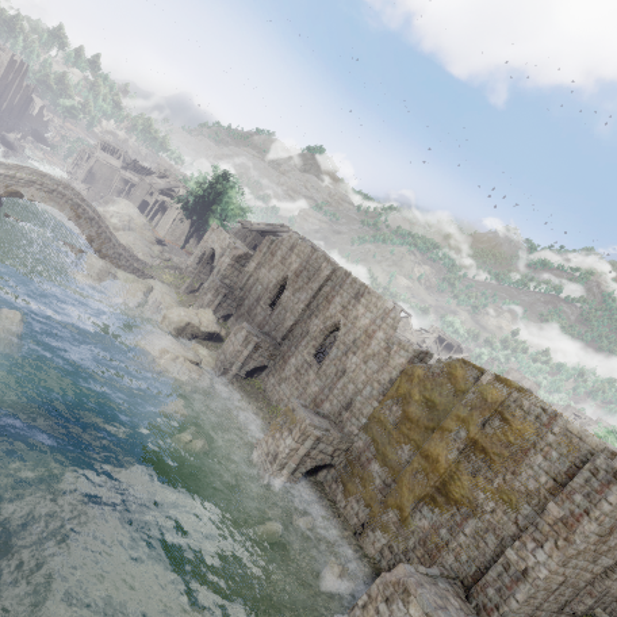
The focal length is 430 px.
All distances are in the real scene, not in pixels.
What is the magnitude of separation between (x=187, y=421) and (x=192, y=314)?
11.9 m

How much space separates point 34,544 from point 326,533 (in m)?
11.7

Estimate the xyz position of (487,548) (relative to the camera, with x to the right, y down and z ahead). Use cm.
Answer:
(641, 872, 1580)

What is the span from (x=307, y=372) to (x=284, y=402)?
2443 millimetres

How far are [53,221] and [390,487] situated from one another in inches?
1662

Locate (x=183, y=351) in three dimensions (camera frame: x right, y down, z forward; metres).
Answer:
(-8.38, 2.87, 28.06)

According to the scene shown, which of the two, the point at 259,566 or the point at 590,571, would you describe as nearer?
the point at 259,566

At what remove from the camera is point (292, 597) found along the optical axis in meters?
14.8

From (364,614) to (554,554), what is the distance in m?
6.42

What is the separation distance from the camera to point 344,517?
20.3 metres

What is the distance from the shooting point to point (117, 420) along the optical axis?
1914cm

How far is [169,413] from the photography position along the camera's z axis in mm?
21922

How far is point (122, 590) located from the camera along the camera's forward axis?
1168 cm

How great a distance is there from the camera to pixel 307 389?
26339mm

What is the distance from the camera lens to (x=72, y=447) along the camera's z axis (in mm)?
15986

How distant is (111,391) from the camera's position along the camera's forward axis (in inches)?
827

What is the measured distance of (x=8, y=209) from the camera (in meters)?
38.2

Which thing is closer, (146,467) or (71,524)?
(71,524)

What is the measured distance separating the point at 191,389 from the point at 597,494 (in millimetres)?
19661

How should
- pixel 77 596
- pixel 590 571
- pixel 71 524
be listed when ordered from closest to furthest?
pixel 77 596 → pixel 71 524 → pixel 590 571

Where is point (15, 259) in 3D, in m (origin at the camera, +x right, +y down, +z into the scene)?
(-20.64, -3.43, 29.16)

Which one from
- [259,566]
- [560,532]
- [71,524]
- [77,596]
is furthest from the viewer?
[259,566]

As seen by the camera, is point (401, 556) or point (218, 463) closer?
point (401, 556)
